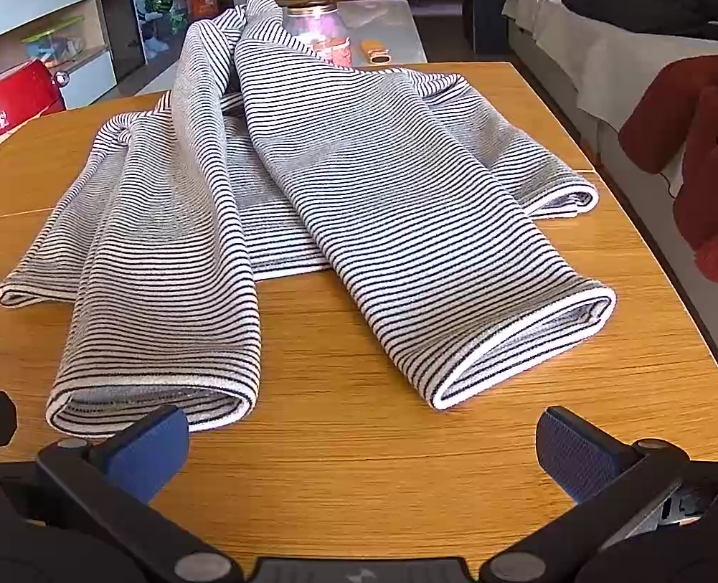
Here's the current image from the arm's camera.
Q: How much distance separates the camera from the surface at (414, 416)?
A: From the lens, the surface at (414, 416) is about 7.6 inches away.
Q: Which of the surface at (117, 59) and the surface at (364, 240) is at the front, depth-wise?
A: Looking at the surface at (117, 59) and the surface at (364, 240), what sits nearer the lens is the surface at (364, 240).
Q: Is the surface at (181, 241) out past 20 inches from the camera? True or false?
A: False.
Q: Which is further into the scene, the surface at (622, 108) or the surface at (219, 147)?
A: Comparing the surface at (622, 108) with the surface at (219, 147), the object at greater depth is the surface at (622, 108).
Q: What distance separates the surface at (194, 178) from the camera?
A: The surface at (194, 178) is at a depth of 11.8 inches.
